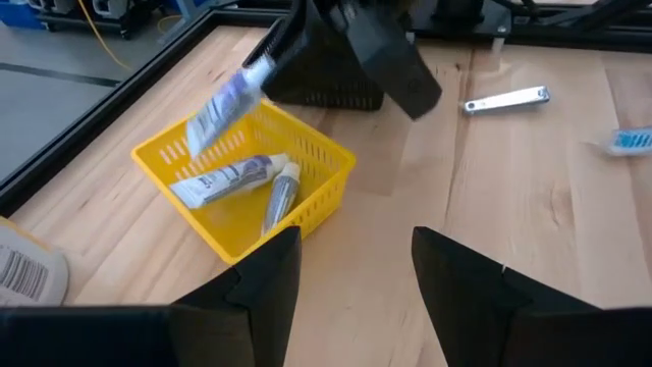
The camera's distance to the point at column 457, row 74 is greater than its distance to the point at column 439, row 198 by 102 millimetres.
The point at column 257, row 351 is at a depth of 64 millimetres.
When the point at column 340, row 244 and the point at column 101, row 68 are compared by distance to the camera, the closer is the point at column 340, row 244.
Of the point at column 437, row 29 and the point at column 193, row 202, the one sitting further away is the point at column 437, row 29.
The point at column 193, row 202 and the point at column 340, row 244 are 114 millimetres apart.
